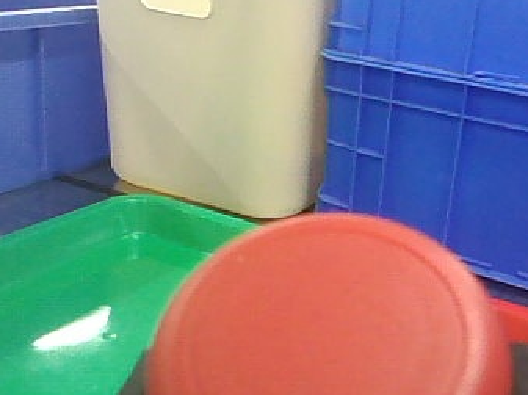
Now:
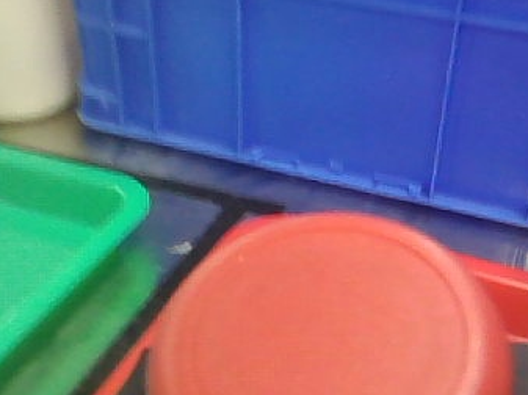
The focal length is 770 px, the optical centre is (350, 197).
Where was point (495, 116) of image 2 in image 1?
out of view
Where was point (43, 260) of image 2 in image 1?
hidden
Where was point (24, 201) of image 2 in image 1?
hidden
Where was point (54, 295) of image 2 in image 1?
hidden
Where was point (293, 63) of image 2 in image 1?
[498, 183]
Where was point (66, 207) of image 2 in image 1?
hidden
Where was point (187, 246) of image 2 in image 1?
hidden
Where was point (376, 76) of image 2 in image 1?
out of view
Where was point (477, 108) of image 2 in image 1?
out of view
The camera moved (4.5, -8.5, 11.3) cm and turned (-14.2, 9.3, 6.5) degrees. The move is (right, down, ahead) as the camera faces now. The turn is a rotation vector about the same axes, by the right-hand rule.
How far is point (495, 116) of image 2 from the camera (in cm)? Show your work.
Match in image 1: out of view, so can't triangulate
Estimated depth ≈ 47.3 cm
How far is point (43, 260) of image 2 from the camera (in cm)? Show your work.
Match in image 1: hidden, so can't triangulate
Estimated depth ≈ 44.6 cm
